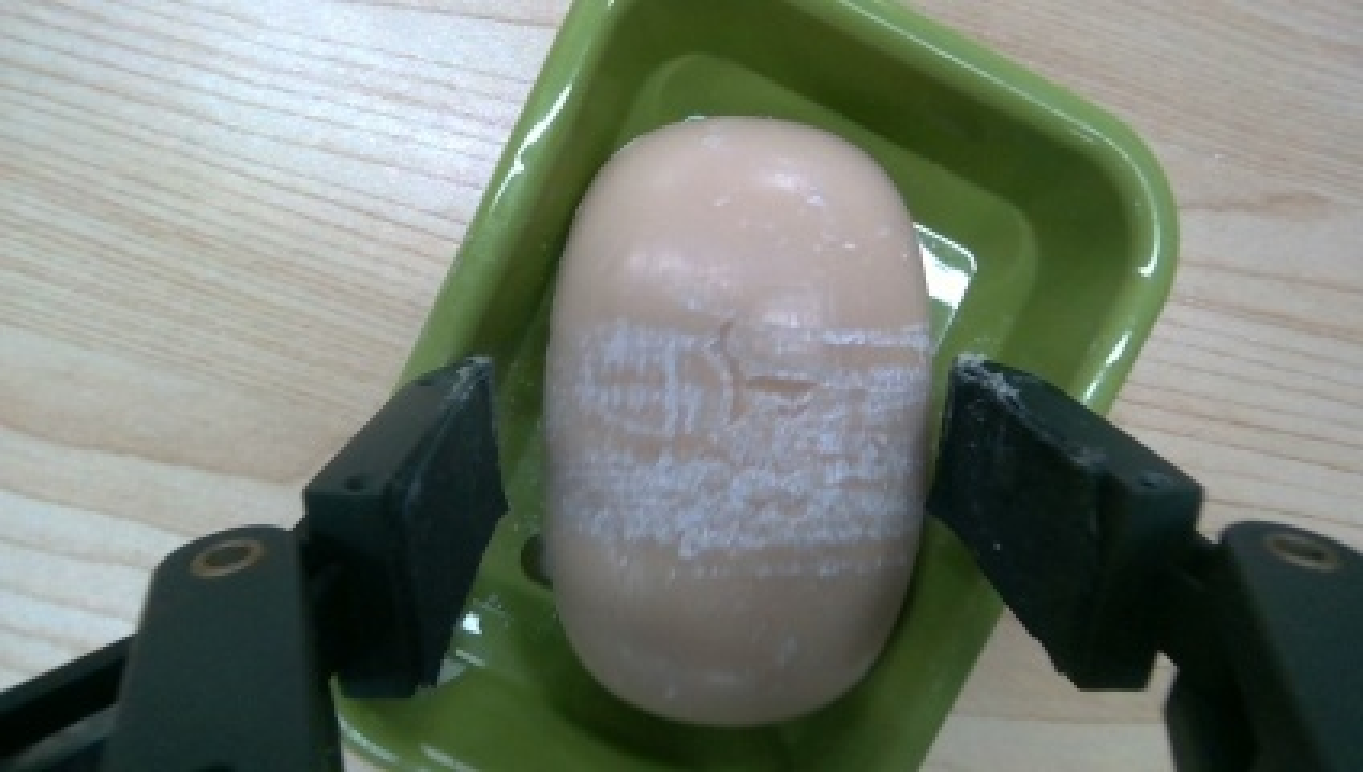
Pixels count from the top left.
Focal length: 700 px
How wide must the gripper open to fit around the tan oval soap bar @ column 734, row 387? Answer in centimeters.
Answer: My estimate is 4.4 centimeters.
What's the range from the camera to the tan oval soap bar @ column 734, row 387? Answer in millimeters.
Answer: The depth is 75 millimeters.
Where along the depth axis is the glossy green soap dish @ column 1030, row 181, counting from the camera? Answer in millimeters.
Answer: The depth is 107 millimeters.
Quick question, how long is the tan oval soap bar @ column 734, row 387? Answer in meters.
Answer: Roughly 0.070 meters.
